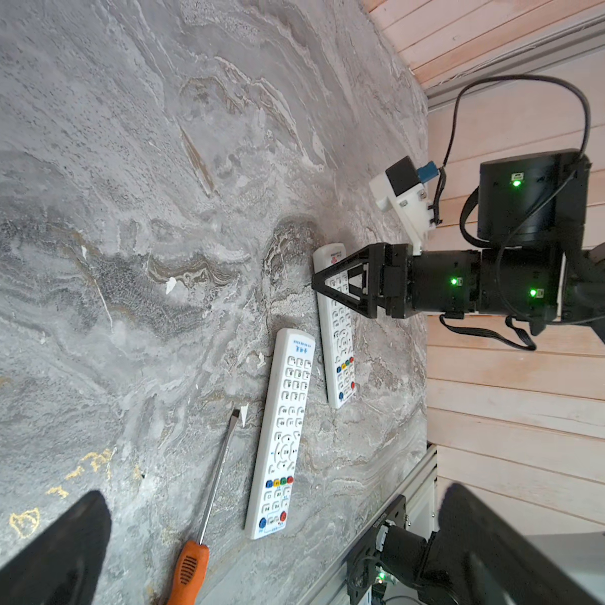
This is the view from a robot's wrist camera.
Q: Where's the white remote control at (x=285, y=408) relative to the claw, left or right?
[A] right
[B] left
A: [A] right
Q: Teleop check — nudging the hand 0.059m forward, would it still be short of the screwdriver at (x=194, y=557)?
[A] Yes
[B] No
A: [A] Yes
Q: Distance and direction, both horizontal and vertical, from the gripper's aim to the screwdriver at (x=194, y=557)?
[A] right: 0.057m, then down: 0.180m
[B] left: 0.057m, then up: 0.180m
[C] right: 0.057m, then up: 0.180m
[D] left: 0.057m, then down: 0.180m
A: [D] left: 0.057m, then down: 0.180m
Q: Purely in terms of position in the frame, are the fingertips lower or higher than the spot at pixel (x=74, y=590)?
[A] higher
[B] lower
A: [A] higher
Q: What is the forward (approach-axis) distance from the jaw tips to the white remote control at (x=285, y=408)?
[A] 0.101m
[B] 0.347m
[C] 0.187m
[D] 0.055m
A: [C] 0.187m
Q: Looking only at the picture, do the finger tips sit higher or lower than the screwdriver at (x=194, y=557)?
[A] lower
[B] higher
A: [B] higher
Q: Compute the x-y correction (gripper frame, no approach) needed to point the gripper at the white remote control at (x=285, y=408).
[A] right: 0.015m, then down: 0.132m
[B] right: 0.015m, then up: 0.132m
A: [A] right: 0.015m, then down: 0.132m
